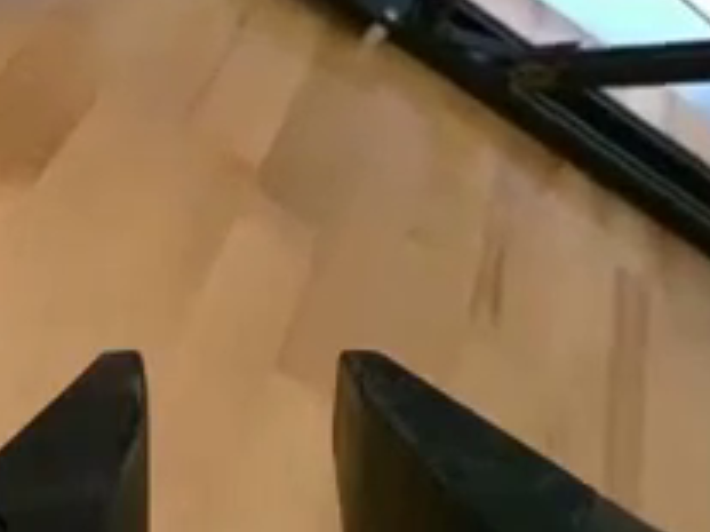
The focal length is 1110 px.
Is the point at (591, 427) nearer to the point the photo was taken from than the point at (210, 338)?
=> no
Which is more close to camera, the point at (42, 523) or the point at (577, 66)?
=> point at (42, 523)
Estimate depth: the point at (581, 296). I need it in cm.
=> 71.9
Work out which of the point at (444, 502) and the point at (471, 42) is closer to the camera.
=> point at (444, 502)
